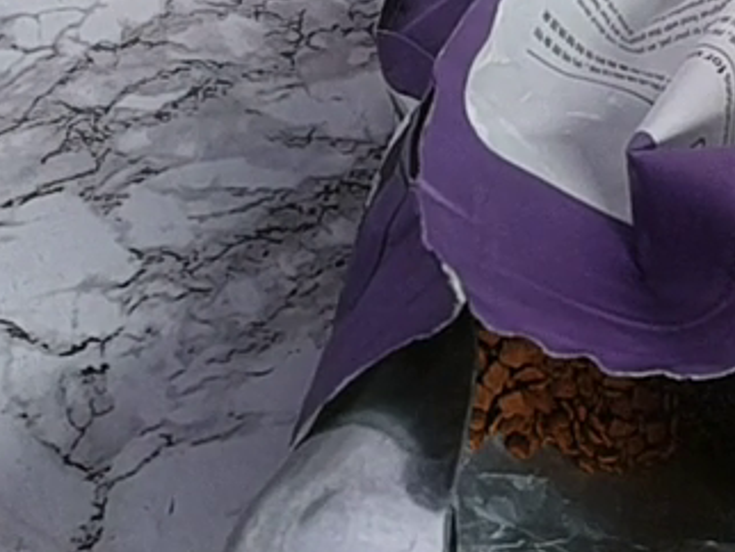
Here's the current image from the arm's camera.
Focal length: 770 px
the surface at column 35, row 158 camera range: 19 centimetres
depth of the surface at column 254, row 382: 20 centimetres
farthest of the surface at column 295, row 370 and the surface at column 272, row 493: the surface at column 295, row 370
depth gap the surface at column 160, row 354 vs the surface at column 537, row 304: 7 centimetres
